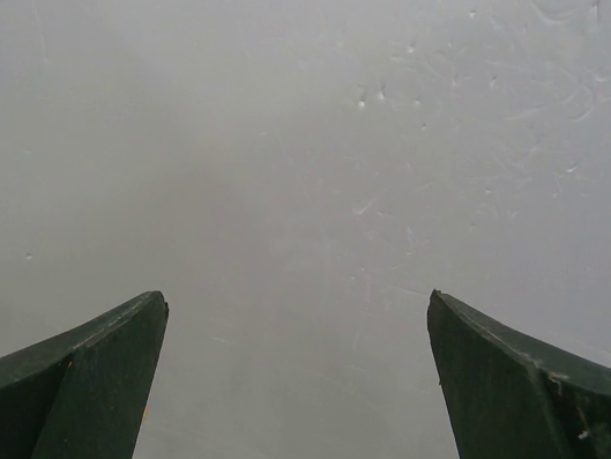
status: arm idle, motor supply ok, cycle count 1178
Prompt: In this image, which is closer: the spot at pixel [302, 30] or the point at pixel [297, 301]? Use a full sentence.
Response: Of the point at pixel [297, 301] and the spot at pixel [302, 30], the one nearer the lens is the spot at pixel [302, 30].

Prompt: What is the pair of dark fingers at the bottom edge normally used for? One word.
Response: Gripping

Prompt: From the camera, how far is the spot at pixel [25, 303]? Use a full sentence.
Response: From the look of it, the spot at pixel [25, 303] is 0.440 meters from the camera.

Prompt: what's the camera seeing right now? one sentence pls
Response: A mostly bare light grey surface with small dents and scratches, with a dark gripper finger in each lower corner.

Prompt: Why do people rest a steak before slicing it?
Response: Resting lets the juices settle so less runs out when it's cut.

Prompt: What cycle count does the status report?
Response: The status reports a cycle count of 1178.

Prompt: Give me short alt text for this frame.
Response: Two dark gripper fingers in front of a plain, scuffed grey surface.

